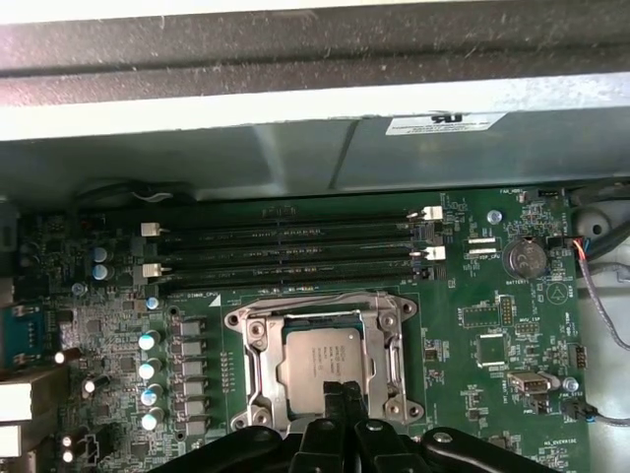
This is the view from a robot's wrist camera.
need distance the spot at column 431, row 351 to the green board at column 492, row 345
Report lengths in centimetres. about 3.4 centimetres
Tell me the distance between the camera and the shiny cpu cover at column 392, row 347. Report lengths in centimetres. about 20.5 centimetres
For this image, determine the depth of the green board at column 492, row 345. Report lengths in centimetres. about 21.3 centimetres
